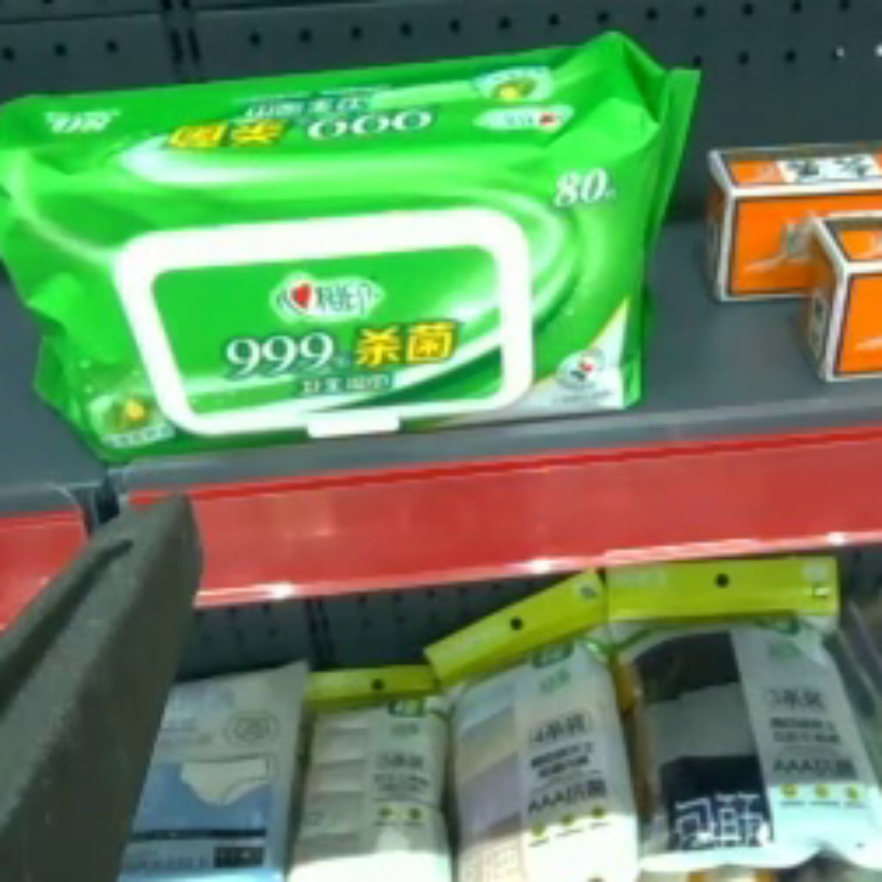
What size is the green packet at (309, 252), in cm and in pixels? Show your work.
Actual span: about 18.9 cm
Opposite edges: (14, 284), (662, 216)
Span in the image = sqrt((662 - 14)^2 + (284 - 216)^2) = 652 px
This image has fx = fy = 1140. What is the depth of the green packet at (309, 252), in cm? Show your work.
Depth = focal length * actual span / span in the image = 1140 * 18.9 / 652 = 33.0 cm
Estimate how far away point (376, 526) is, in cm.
37.7
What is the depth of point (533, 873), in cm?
69.7
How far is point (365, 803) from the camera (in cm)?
74.7
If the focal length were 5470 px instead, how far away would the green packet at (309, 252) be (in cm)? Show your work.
Depth = focal length * actual span / span in the image = 5470 * 18.9 / 652 = 158.6 cm
